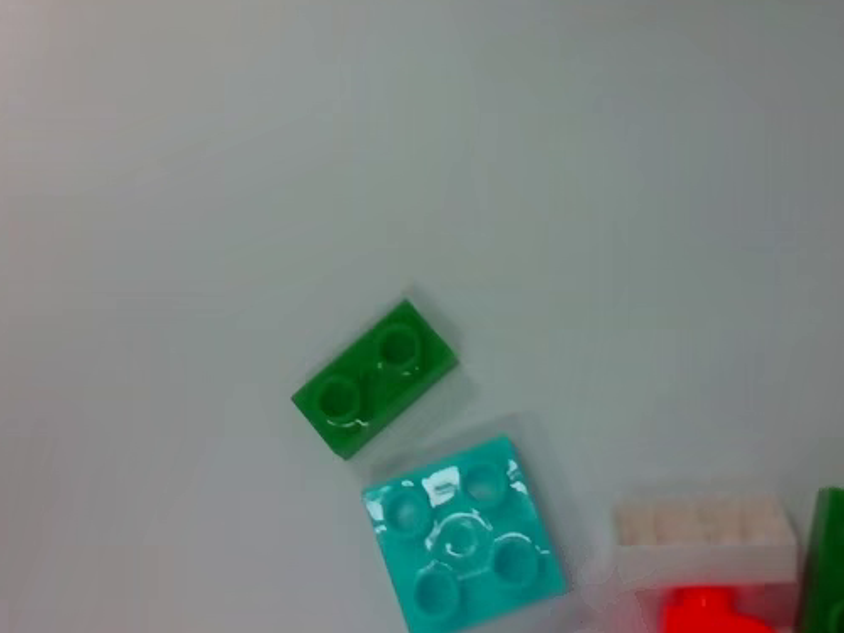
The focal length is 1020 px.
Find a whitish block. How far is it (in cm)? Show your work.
Position in the image: (713, 539)
Endpoints: (619, 545), (796, 539)
Apparent size = √((796 - 619)² + (545 - 539)²) = 177 px
Actual size ≈ 3.2 cm
Depth = focal length · actual size / apparent size = 1020 · 3.2 / 177 = 18.4 cm
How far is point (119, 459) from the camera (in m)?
0.22
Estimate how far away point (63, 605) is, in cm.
21.0
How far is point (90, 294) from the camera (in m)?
0.23
